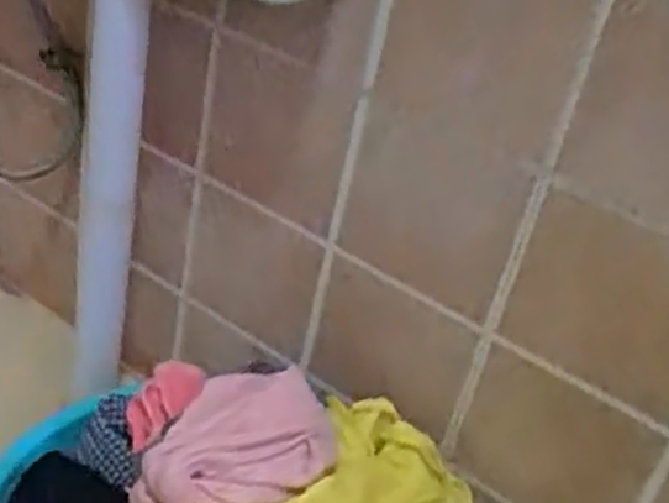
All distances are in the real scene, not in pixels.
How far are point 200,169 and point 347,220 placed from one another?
0.152 m

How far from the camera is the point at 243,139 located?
89.4 centimetres

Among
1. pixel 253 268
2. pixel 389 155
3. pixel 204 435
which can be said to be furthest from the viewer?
pixel 253 268

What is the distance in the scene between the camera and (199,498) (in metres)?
0.681

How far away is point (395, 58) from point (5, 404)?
0.606m

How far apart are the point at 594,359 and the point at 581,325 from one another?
0.083 ft

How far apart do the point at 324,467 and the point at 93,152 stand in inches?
18.05

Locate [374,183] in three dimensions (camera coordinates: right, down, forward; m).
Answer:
(0.033, -0.058, 0.845)

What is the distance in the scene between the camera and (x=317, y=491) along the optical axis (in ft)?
2.299

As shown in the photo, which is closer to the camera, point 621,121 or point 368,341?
point 621,121

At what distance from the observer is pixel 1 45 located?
1.018m

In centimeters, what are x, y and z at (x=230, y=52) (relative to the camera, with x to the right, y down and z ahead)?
(-9.1, -17.4, 84.4)

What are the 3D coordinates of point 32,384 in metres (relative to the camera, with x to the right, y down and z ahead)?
(-0.341, 0.152, 1.085)

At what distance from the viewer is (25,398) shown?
1.078 m

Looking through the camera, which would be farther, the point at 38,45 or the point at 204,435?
the point at 38,45

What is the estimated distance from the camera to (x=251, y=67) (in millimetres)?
845

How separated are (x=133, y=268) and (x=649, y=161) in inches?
21.74

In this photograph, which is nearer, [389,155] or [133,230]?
[389,155]

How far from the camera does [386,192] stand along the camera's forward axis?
0.846 meters

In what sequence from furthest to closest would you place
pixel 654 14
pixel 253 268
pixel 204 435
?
pixel 253 268 > pixel 204 435 > pixel 654 14

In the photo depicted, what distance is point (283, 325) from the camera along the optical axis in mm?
940

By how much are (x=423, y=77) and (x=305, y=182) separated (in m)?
0.161

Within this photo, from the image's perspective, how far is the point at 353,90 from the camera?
798mm
